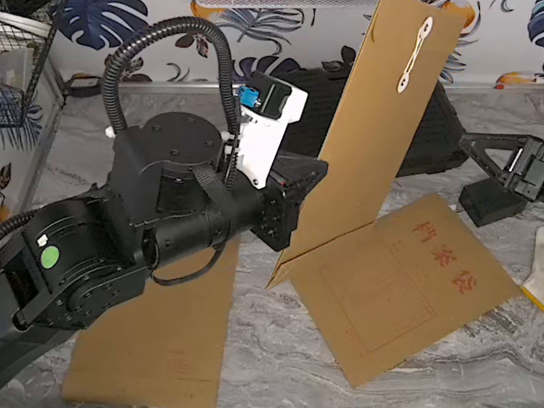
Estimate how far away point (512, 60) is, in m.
1.229
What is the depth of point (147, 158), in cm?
35.8
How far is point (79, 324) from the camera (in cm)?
39.9
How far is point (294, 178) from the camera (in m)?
0.466
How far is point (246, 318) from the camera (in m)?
0.910
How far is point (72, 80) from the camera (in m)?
1.257
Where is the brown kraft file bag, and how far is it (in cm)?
(171, 356), 86.1 cm
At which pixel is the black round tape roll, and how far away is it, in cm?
(80, 85), 123.1 cm
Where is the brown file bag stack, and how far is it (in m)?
(377, 294), 0.930 m
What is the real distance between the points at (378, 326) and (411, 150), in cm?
33.5
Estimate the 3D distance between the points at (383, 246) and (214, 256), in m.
0.551
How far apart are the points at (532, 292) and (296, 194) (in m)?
0.656
